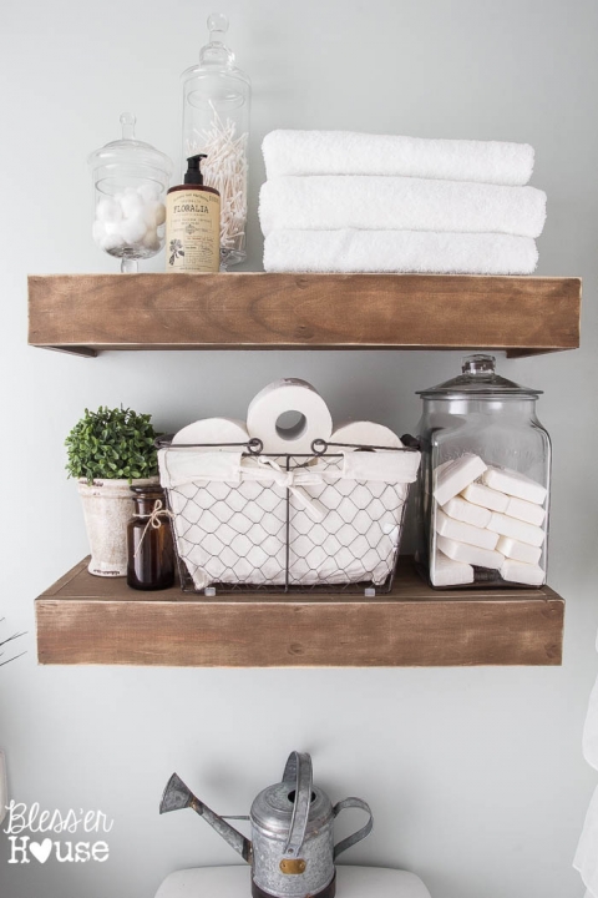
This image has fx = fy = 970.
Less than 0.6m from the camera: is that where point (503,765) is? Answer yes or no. No.
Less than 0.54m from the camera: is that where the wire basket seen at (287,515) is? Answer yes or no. No.
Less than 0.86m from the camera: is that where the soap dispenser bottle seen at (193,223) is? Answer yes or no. No.
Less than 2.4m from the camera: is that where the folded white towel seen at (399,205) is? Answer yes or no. Yes.
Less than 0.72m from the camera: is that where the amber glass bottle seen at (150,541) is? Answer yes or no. No.
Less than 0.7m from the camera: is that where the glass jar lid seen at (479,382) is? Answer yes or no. No.
